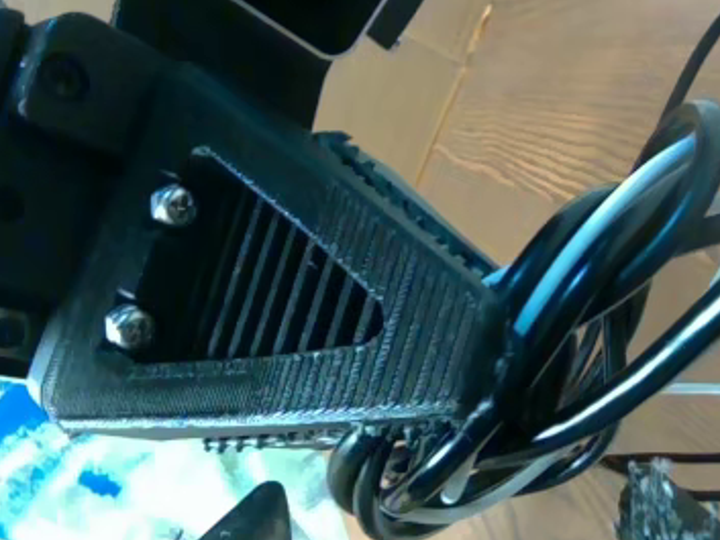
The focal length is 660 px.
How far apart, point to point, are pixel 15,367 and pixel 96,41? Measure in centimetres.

About 5.9 cm.

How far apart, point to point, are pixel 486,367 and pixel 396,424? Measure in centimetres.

About 1.4 cm.

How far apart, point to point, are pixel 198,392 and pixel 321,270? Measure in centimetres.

About 2.6 cm.

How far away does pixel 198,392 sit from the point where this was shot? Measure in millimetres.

About 100 mm.

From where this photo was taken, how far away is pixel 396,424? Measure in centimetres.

About 8.2 cm.

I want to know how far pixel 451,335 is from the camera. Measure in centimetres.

About 7.7 cm.

